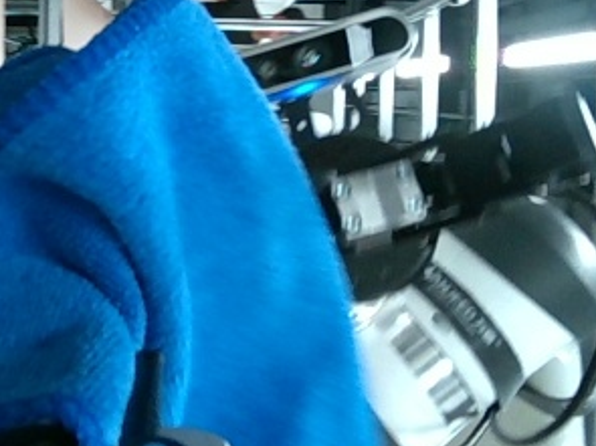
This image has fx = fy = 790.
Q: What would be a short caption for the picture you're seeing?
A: Blue cloth beside robotic equipment
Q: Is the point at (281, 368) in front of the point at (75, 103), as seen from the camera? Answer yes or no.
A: no
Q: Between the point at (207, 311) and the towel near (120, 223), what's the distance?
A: approximately 0.040 m
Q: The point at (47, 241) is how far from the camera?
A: approximately 0.161 m
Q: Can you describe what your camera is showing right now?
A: A fuzzy blue cloth fills much of the left side, with black and white robotic equipment on the right and metal bars and bright lights behind it.
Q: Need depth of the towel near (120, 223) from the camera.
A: approximately 0.167 m
